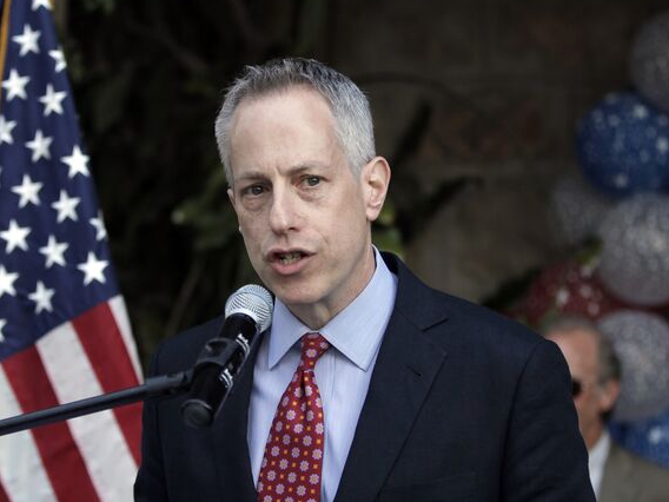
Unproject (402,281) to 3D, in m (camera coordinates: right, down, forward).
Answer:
(0.10, 0.04, 3.99)

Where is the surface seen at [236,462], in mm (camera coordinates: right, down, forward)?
(-132, 283, 3775)

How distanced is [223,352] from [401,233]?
718 cm

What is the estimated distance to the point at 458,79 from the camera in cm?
1075

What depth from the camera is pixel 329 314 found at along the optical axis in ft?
12.8

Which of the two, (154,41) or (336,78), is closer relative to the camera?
(336,78)

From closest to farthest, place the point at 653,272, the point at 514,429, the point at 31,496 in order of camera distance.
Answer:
the point at 514,429
the point at 31,496
the point at 653,272

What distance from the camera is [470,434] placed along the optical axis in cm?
362

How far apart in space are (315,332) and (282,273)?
8.5 inches

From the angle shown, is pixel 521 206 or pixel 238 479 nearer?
pixel 238 479

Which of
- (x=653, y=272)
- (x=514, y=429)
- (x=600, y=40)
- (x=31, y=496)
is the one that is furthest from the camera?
(x=600, y=40)

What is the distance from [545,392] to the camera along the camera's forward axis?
364 cm

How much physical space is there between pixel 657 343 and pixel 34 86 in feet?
8.81

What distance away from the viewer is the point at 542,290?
30.0 ft

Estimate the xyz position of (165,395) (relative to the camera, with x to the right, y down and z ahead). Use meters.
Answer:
(-0.18, 0.16, 3.04)

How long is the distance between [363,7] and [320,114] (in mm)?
7377

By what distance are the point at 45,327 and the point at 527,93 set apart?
14.5ft

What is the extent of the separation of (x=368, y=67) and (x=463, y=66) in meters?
0.50

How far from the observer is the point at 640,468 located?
23.6ft

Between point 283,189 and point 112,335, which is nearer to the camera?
point 283,189

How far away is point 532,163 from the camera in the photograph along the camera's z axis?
10437 mm

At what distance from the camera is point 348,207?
3.77m

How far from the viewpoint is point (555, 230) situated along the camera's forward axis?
9.59 metres
